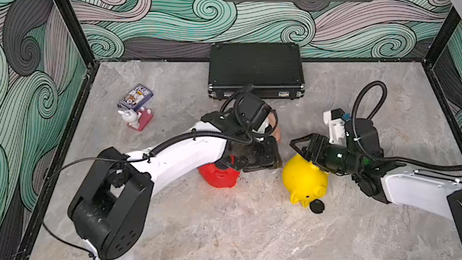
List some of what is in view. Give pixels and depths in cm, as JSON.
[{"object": "white pink bunny toy", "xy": [137, 120], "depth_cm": 102.8}, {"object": "black case", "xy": [275, 69], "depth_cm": 114.9}, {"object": "card box", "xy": [135, 98], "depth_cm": 110.8}]
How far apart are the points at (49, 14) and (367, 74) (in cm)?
100.2
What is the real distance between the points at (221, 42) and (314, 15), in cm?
31.8
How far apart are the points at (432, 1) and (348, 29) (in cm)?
26.0
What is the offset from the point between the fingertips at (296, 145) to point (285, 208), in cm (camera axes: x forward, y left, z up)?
-0.7, 2.8, -15.6
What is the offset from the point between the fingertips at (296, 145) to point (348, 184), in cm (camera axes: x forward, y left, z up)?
3.6, -14.4, -10.8
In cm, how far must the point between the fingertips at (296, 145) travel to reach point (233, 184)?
18.9
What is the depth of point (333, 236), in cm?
86.1
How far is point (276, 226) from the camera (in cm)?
87.4
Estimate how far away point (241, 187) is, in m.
0.94
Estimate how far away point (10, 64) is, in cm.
86.8
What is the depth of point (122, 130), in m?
1.05
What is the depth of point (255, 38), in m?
1.21
